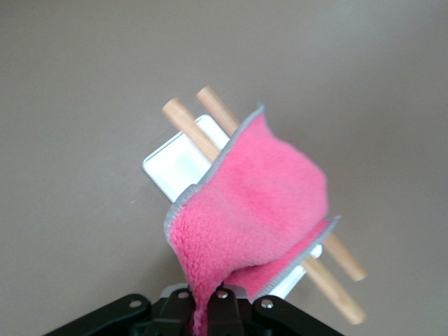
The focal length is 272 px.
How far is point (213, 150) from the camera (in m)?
0.336
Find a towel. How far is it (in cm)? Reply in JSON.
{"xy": [256, 203], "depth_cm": 17.9}
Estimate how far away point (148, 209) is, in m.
0.313
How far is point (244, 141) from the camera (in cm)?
19.7
